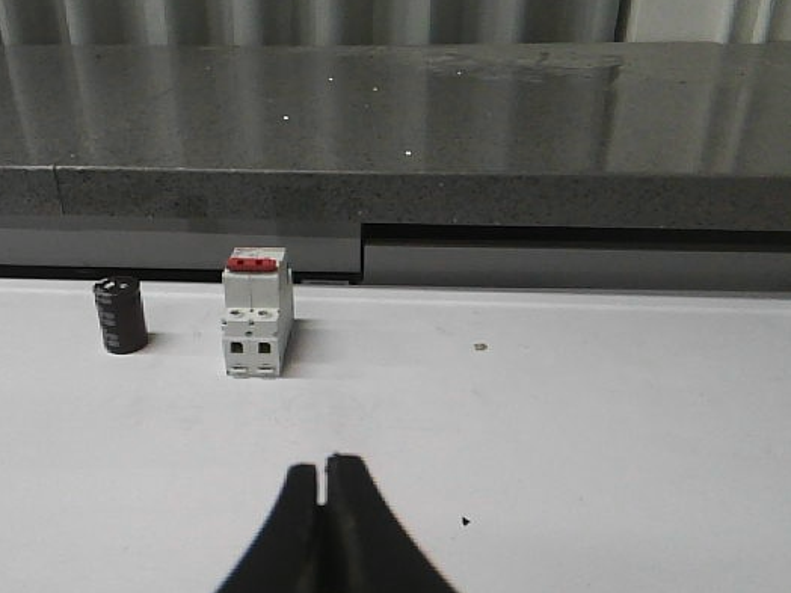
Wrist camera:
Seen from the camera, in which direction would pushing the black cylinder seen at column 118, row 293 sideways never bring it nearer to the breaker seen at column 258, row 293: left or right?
left
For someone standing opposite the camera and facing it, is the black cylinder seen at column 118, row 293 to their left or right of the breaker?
right
